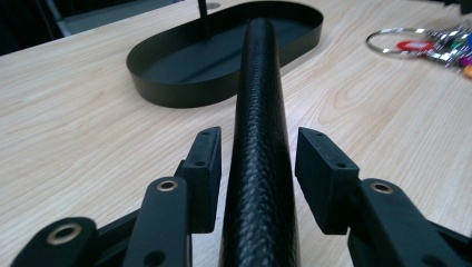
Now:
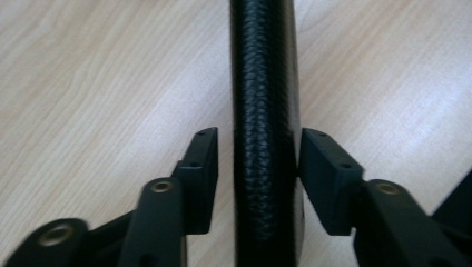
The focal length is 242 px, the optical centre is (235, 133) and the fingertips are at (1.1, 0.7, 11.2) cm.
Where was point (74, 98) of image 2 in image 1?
[61, 181]
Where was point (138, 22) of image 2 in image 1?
[152, 131]
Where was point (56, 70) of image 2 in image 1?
[59, 157]
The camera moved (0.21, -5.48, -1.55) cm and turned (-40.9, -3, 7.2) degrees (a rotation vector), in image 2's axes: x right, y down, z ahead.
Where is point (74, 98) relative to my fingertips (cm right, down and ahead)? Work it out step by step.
Same point in image 1: (61, 181)
Lens distortion: small
Without the rotation = (61, 181) rotated by (40.9, 3, -7.2) degrees = (61, 21)
Parallax in y = 21 - 98 = -77 px
Pixels from centre = 21 - 133 = -112 px
Depth = (focal length · move down - pixels from centre · move ahead) / parallax = (242 · (-5.48) - (-112) · (-1.55)) / (-77) = (-1326.16 - 173.6) / (-77) = -1499.76 / (-77) = 19.5 cm
Right of the camera = (x - centre x) · depth / focal length = (74 - 235) · 19.5 / 242 = -13.0 cm
Down from the camera = (y - centre y) · depth / focal length = (98 - 133) · 19.5 / 242 = -2.8 cm
Offset = (right, down, depth) - fingertips = (-13.0, -2.8, 19.5) - (1.1, 0.7, 11.2) = (-14.1, -3.5, 8.3) cm
Is that point where the fingertips would close? no
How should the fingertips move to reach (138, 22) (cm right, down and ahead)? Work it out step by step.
Same point in image 1: (152, 131)
Lens distortion: small
Without the rotation = (152, 131) rotated by (40.9, 3, -7.2) degrees = (131, -62)
Parallax in y = -62 - 22 = -84 px
Pixels from centre = -62 - 133 = -195 px
Depth = (focal length · move down - pixels from centre · move ahead) / parallax = (242 · (-5.48) - (-195) · (-1.55)) / (-84) = (-1326.16 - 302.25) / (-84) = -1628.41 / (-84) = 19.4 cm
Right of the camera = (x - centre x) · depth / focal length = (138 - 235) · 19.4 / 242 = -7.8 cm
Down from the camera = (y - centre y) · depth / focal length = (22 - 133) · 19.4 / 242 = -8.9 cm
Offset = (right, down, depth) - fingertips = (-7.8, -8.9, 19.4) - (1.1, 0.7, 11.2) = (-8.9, -9.6, 8.2) cm
Is that point where the fingertips would close? no
